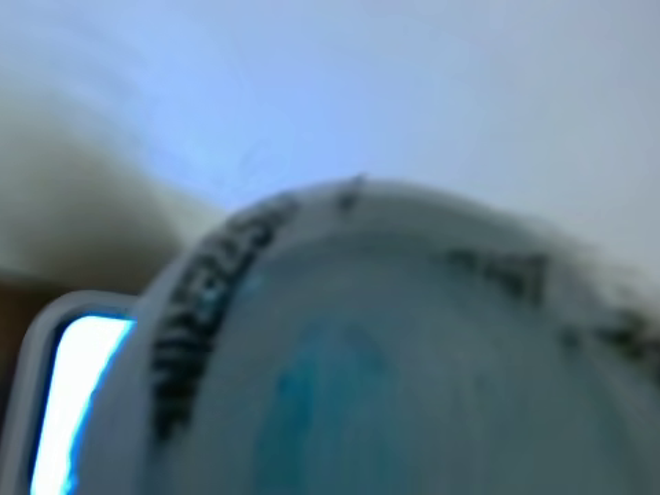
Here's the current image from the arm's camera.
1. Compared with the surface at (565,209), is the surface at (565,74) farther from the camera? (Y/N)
N
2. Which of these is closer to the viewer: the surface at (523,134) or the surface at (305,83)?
surface at (305,83)
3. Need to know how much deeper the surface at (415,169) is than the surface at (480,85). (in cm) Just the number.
3.4
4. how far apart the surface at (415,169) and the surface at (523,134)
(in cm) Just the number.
6.2
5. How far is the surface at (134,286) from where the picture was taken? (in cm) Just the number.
29.6
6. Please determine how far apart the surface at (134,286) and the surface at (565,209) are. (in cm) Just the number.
29.8
